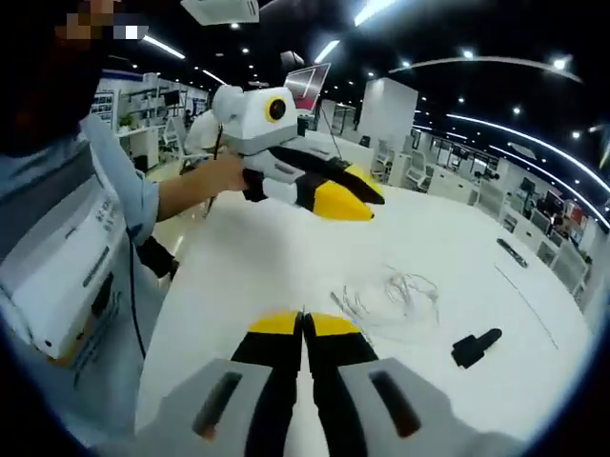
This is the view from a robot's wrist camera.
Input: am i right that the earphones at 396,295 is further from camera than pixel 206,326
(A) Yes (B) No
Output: A
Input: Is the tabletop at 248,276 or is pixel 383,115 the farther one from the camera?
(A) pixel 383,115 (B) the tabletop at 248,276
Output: A
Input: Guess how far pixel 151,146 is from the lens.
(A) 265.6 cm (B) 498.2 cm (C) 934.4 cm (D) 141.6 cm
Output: A
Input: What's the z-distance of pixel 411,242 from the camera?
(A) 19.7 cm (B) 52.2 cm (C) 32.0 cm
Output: C
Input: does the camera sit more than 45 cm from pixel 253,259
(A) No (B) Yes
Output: A
